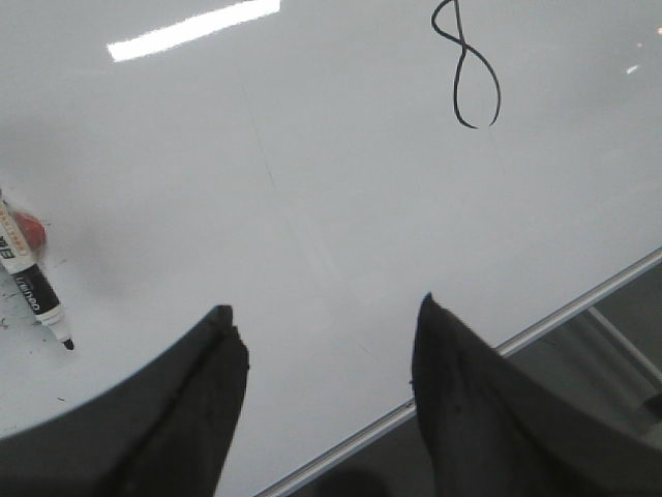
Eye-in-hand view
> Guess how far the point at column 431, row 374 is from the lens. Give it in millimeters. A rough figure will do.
The depth at the point at column 431, row 374 is 111 mm.
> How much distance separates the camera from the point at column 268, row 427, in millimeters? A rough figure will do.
The distance from the camera to the point at column 268, row 427 is 412 mm.
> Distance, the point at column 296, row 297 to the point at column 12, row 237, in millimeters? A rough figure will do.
Between the point at column 296, row 297 and the point at column 12, row 237, the distance is 191 mm.
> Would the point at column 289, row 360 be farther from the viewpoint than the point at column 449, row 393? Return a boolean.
true
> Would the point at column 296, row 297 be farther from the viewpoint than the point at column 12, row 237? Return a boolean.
true
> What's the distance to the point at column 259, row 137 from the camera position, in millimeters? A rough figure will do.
The camera is separated from the point at column 259, row 137 by 347 mm.
